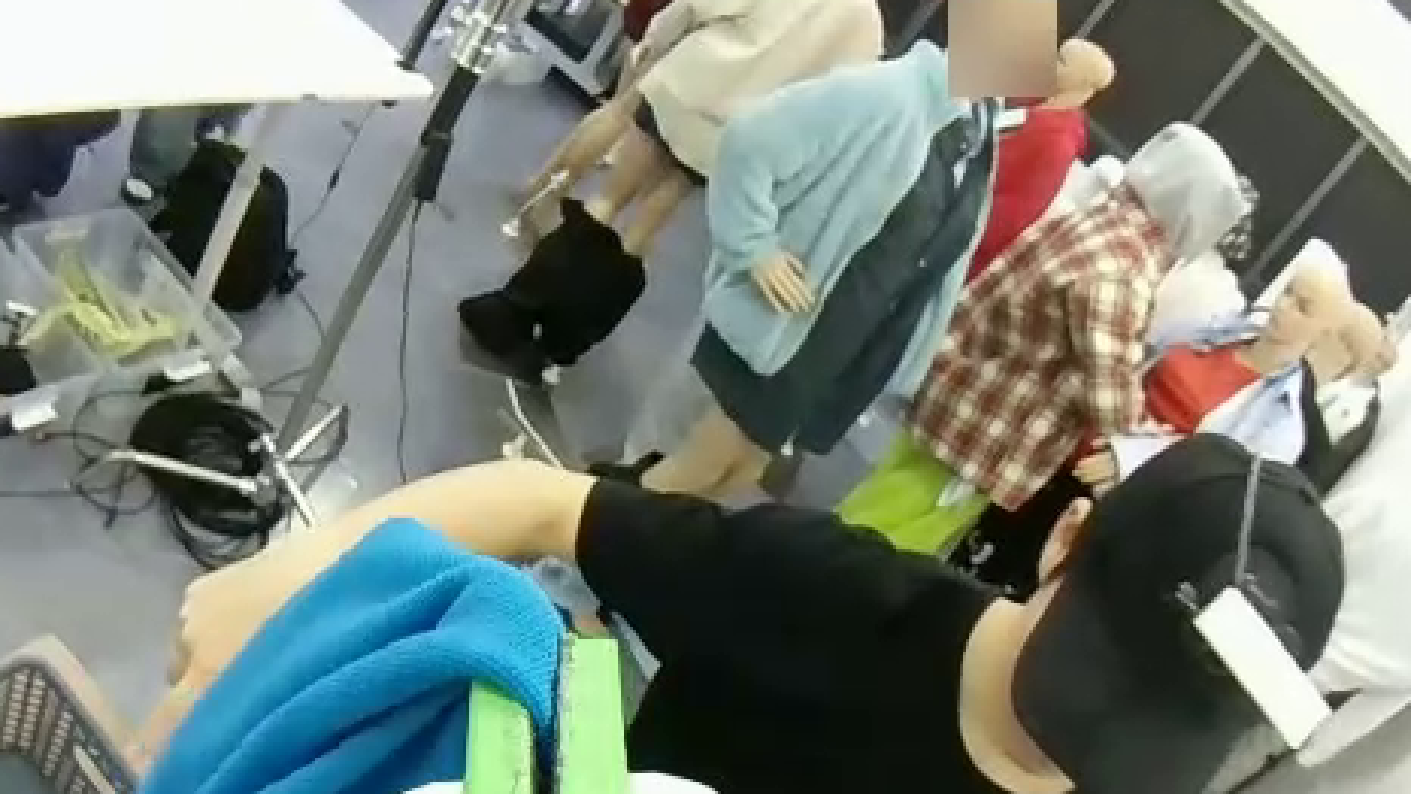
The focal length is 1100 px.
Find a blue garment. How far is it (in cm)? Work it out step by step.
Location: (819, 156)
Opposite edges: (728, 126), (876, 230)
Apparent size = √((876 - 728)² + (230 - 126)²) = 181 px
Real size ≈ 31.5 cm
Depth = focal length · real size / apparent size = 1100 · 31.5 / 181 = 191.4 cm
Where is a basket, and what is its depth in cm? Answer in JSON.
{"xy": [52, 789], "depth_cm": 80.8}
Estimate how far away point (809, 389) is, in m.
2.01
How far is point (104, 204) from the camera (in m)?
2.77
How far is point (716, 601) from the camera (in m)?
0.80
